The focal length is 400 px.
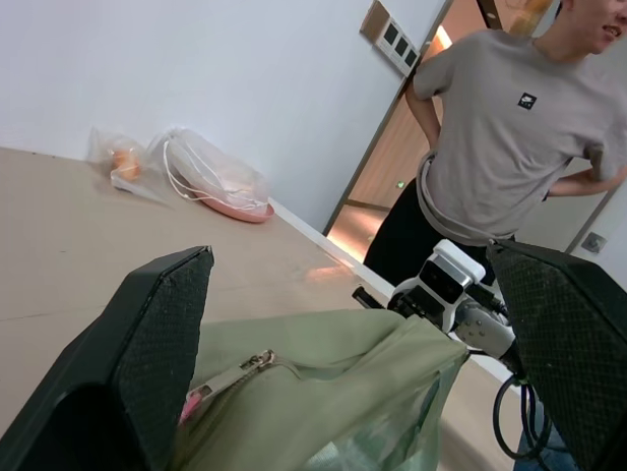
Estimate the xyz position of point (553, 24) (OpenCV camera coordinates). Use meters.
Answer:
(0.618, -0.543, 1.012)

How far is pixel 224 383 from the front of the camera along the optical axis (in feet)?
0.57

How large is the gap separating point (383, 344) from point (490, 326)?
201 millimetres

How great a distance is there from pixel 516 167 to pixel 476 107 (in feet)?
0.65

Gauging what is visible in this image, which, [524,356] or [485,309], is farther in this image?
[485,309]

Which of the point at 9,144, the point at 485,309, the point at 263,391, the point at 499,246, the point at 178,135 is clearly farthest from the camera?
the point at 178,135

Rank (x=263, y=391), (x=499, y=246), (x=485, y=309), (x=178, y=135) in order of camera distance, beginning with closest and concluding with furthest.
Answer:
1. (x=499, y=246)
2. (x=263, y=391)
3. (x=485, y=309)
4. (x=178, y=135)

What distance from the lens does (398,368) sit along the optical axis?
22.4 cm

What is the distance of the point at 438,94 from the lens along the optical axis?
128.2cm

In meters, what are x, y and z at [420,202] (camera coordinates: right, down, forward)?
(0.316, -0.096, 1.179)

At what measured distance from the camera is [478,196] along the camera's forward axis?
1104 millimetres

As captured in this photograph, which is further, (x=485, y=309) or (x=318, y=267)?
(x=318, y=267)

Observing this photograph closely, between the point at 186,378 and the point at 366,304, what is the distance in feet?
1.31

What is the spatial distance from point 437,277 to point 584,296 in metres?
0.34

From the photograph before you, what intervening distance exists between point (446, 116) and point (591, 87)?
0.36 metres

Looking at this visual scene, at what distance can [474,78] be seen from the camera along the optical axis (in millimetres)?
1097

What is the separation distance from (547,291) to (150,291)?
75mm

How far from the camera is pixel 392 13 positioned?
110.6 centimetres

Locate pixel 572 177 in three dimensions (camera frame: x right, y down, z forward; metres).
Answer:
(0.757, -0.169, 1.149)

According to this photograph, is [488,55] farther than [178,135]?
Yes

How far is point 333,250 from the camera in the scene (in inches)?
35.63

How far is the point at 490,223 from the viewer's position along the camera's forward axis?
1123 mm

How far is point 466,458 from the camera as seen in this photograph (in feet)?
1.43
